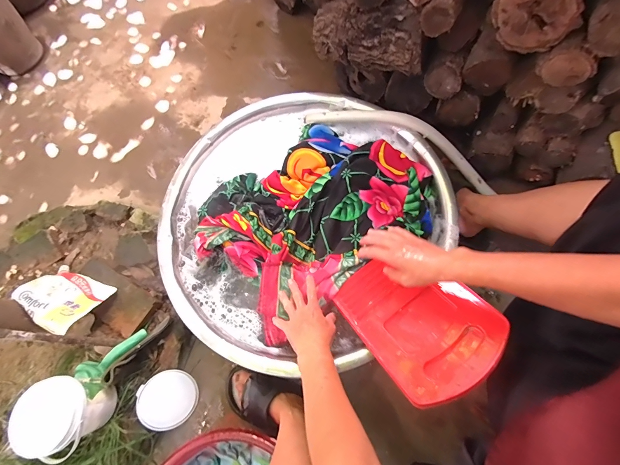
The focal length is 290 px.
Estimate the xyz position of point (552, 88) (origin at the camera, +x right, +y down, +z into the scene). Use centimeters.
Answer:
(49.4, -29.3, 58.9)

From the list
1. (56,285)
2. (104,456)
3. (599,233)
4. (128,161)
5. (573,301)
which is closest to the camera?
(573,301)

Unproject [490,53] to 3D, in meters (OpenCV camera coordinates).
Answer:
(0.364, -0.361, 0.583)

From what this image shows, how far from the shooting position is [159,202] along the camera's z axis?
87.3cm

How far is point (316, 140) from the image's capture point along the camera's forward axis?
690 millimetres

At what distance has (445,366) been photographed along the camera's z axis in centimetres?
45.5

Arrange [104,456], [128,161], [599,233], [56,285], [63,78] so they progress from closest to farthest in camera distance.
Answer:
1. [599,233]
2. [104,456]
3. [56,285]
4. [128,161]
5. [63,78]

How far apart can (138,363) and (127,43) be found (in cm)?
110.6

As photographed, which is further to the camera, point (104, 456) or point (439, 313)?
point (104, 456)

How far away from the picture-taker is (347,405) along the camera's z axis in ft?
1.222

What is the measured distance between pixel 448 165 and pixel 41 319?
41.17 inches

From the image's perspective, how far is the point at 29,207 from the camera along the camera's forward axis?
2.905 feet

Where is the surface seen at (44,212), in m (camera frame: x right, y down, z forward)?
(-0.771, -0.058, 0.838)

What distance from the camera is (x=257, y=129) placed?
74.1 centimetres

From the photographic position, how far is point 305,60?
1010 millimetres

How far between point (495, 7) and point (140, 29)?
1.171 meters

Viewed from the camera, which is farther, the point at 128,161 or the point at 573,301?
the point at 128,161

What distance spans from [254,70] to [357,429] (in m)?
1.051

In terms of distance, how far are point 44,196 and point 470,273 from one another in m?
1.167

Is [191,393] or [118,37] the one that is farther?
[118,37]

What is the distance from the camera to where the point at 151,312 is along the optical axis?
0.725 metres

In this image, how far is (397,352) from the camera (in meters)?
0.483

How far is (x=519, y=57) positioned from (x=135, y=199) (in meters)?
1.019
